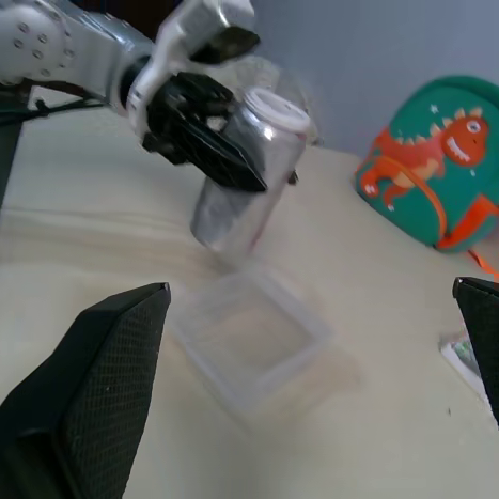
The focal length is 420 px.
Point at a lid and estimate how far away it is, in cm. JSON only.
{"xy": [268, 106], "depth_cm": 30.3}
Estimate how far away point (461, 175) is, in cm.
65.6
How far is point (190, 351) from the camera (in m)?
0.343
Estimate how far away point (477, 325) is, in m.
0.094
